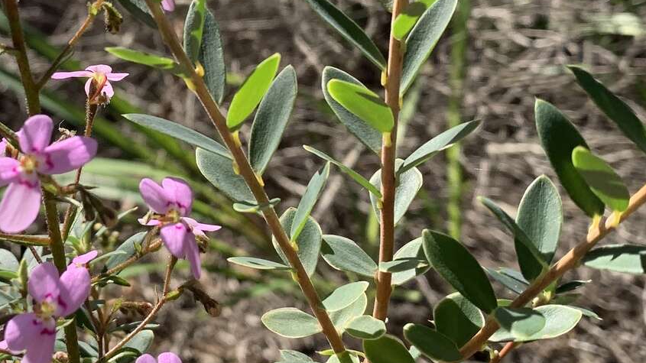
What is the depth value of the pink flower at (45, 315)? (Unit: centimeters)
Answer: 28
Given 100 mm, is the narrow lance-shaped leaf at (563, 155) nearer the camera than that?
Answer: no
